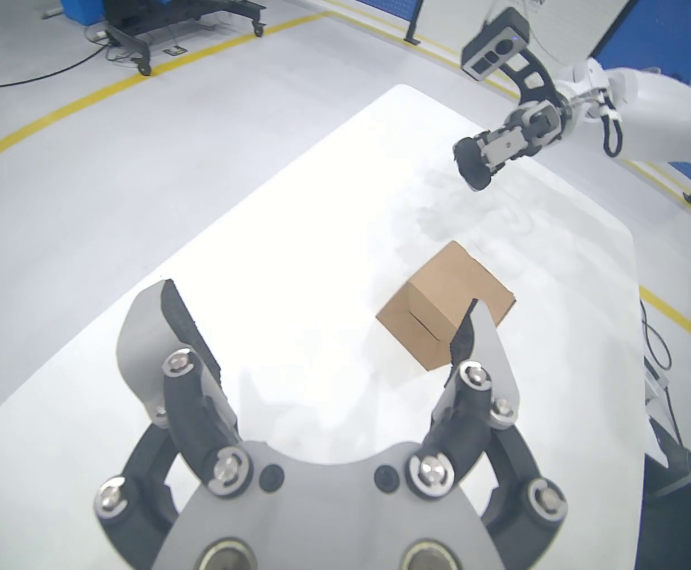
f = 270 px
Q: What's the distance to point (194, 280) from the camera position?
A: approximately 26.5 centimetres
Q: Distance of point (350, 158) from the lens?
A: approximately 42.4 centimetres
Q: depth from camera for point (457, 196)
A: approximately 44.4 centimetres
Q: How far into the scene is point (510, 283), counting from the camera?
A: approximately 38.1 centimetres
